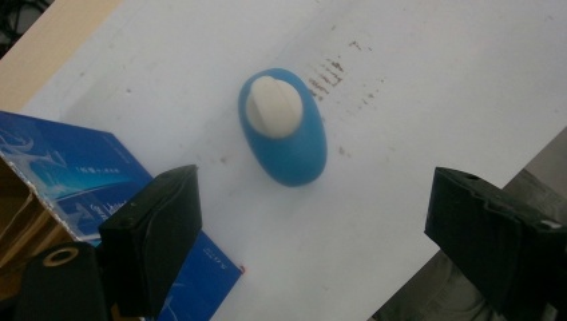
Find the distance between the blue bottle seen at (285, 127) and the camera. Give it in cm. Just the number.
16.7

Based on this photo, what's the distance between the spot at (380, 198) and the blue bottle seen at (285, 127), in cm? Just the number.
22.2

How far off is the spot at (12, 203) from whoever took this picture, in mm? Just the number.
300

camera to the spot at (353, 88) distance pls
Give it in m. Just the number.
0.353

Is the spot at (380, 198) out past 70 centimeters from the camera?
nope

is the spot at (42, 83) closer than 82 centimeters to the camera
yep

